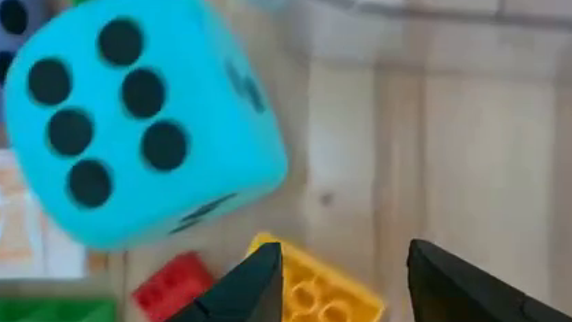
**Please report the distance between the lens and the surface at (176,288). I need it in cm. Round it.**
20 cm

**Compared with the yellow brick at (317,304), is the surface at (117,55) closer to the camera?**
yes

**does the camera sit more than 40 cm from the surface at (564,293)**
no

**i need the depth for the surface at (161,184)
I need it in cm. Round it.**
15 cm

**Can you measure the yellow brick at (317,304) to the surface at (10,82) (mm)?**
144 mm

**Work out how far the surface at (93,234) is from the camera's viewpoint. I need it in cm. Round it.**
15 cm

